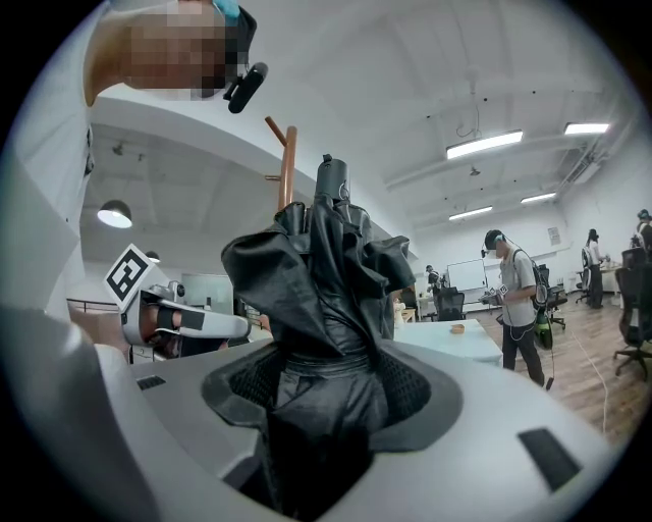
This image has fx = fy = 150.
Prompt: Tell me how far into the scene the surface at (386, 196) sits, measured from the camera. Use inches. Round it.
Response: Depth: 128 inches.

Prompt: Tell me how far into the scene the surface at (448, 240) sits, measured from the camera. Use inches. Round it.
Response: Depth: 181 inches.

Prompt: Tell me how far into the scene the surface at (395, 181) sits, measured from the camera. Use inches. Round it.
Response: Depth: 124 inches.

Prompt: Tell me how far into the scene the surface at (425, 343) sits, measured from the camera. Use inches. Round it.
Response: Depth: 44 inches.

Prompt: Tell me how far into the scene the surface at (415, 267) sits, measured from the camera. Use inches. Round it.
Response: Depth: 212 inches.

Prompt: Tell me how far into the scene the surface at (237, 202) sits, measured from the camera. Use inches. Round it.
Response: Depth: 125 inches.

